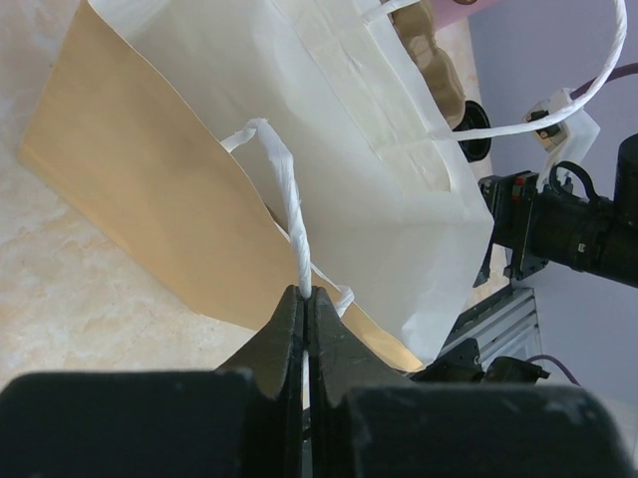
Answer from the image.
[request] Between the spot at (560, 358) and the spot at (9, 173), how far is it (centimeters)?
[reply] 91.5 centimeters
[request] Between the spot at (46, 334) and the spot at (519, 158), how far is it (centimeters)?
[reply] 77.5 centimeters
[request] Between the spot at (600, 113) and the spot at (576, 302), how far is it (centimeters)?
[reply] 33.1 centimeters
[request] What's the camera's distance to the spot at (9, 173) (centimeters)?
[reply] 33.0 centimeters
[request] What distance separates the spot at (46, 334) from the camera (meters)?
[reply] 0.344 meters
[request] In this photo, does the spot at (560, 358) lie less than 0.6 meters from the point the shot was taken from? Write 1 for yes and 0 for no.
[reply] 0
